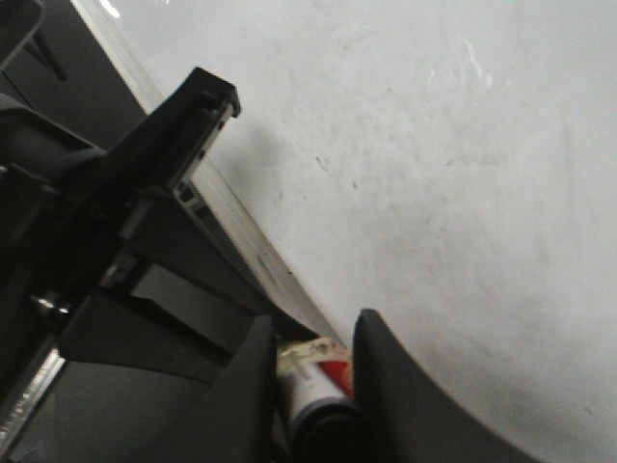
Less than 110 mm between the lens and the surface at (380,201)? No.
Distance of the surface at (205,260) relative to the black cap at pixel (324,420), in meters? 0.087
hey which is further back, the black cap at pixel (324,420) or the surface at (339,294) surface at (339,294)
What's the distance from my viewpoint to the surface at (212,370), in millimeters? 153
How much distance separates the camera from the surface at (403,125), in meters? 0.197
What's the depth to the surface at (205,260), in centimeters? 15.6
